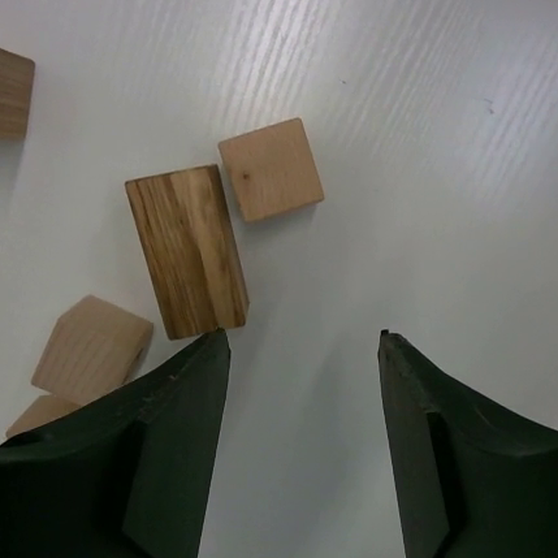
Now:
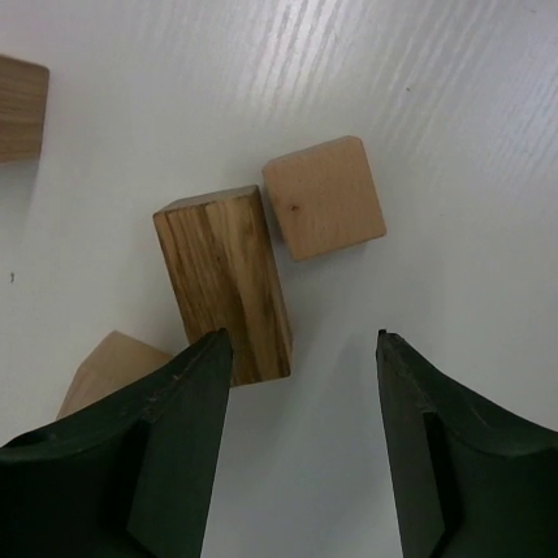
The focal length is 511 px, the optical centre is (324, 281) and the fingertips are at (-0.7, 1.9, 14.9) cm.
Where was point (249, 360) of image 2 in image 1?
[208, 312]
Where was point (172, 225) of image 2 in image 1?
[141, 191]
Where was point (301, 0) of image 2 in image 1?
[252, 7]
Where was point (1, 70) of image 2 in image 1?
out of view
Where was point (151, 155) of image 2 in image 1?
[124, 137]
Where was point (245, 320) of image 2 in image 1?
[205, 275]
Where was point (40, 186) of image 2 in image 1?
[25, 163]
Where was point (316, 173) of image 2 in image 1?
[263, 147]
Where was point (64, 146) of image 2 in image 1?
[47, 129]
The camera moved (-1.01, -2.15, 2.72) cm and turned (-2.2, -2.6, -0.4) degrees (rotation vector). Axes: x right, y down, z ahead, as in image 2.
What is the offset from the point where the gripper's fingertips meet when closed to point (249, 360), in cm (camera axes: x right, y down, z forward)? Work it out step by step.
In image 1: (208, 312)
Lens distortion: small
Without the rotation = (208, 312) rotated by (2.2, 2.6, 0.4) degrees = (232, 291)
Disparity in y = 291 − 360 = -69 px
Pixels from centre = 291 − 281 = 10 px
Depth = (focal length × move down − pixels from centre × move ahead) ÷ disparity = (511 × (-2.15) − 10 × 2.72) ÷ (-69) = (-1098.65 − 27.2) ÷ (-69) = -1125.85 ÷ (-69) = 16.3 cm
Right of the camera = (x − centre x) × depth ÷ focal length = (249 − 324) × 16.3 ÷ 511 = -2.4 cm
Down from the camera = (y − centre y) × depth ÷ focal length = (360 − 281) × 16.3 ÷ 511 = 2.5 cm
Offset = (right, down, depth) − fingertips = (-2.4, 2.5, 16.3) − (-0.7, 1.9, 14.9) = (-1.7, 0.6, 1.4) cm
Between the fingers? maybe
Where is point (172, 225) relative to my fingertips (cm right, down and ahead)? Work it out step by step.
In image 1: (141, 191)
Lens distortion: small
Without the rotation = (141, 191) rotated by (2.2, 2.6, 0.4) degrees = (166, 171)
Disparity in y = 171 − 225 = -54 px
Pixels from centre = 171 − 281 = -110 px
Depth = (focal length × move down − pixels from centre × move ahead) ÷ disparity = (511 × (-2.15) − (-110) × 2.72) ÷ (-54) = (-1098.65 − (-299.2)) ÷ (-54) = -799.45 ÷ (-54) = 14.8 cm
Right of the camera = (x − centre x) × depth ÷ focal length = (172 − 324) × 14.8 ÷ 511 = -4.4 cm
Down from the camera = (y − centre y) × depth ÷ focal length = (225 − 281) × 14.8 ÷ 511 = -1.6 cm
Offset = (right, down, depth) − fingertips = (-4.4, -1.6, 14.8) − (-0.7, 1.9, 14.9) = (-3.7, -3.5, -0.1) cm
Between the fingers? no
